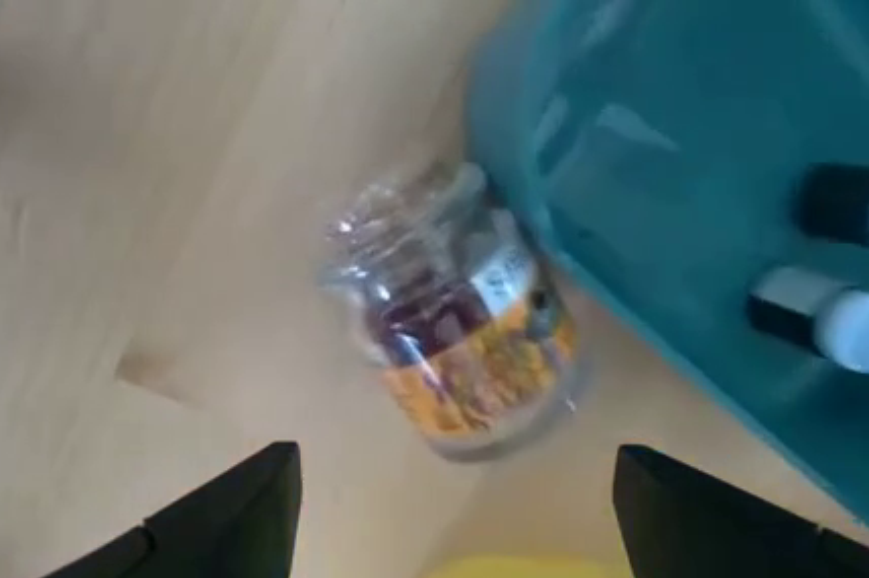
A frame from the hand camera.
the teal tray at (660, 108) left-right relation to gripper: right
depth of the spice jar at (461, 323) (inches): 4.7
gripper-frame vertical shift to the teal tray at (660, 108) (inches; positive means up): 2.2
gripper advance to level with the teal tray at (660, 108) (inches): 2.7
